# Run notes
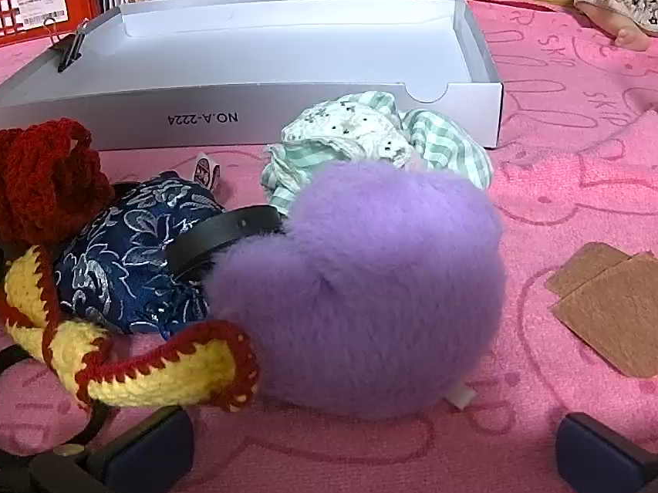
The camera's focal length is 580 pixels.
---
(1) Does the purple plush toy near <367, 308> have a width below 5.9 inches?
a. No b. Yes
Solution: b
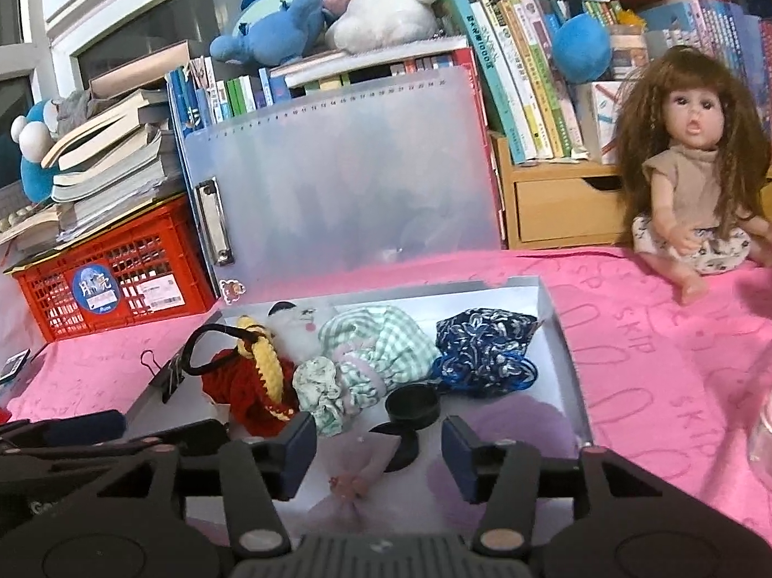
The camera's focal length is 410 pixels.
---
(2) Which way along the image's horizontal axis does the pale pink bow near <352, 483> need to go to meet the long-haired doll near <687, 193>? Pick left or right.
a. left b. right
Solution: b
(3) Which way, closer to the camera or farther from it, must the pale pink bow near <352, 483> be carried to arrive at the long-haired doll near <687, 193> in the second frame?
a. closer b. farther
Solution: b
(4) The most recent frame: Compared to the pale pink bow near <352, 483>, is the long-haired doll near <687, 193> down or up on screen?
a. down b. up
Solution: b
